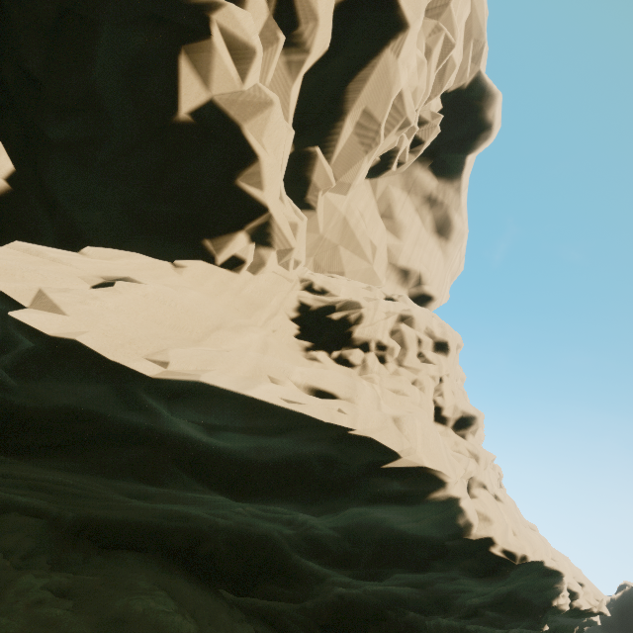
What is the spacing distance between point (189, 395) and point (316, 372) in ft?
11.9

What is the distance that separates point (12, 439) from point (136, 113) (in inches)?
315

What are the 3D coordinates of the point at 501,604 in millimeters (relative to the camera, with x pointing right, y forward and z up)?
(6711, 11453, -10433)

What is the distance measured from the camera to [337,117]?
1312cm

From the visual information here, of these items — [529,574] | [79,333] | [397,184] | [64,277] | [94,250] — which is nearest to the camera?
[79,333]

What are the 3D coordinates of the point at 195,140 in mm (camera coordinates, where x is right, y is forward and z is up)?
(-3248, 8484, 4706)

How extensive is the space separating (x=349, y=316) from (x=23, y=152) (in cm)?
923

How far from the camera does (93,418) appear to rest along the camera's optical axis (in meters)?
4.03

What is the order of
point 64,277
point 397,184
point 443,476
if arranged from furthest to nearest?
point 397,184 > point 443,476 > point 64,277

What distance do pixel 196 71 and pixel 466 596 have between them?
18.2m

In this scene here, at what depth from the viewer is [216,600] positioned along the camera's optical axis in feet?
32.7

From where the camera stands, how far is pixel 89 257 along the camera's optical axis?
257 inches

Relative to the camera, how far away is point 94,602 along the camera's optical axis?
762 cm

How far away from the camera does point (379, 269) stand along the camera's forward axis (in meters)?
20.4

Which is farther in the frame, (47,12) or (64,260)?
(47,12)

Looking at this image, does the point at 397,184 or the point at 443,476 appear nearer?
the point at 443,476

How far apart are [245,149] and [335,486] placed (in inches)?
337

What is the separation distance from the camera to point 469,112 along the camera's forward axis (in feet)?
69.5

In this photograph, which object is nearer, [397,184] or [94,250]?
[94,250]

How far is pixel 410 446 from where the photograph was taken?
212 inches

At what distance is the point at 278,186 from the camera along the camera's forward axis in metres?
9.88

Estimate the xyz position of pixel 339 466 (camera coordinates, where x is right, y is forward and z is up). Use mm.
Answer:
(388, 5289, -2504)

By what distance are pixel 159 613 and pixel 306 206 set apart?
49.1 feet
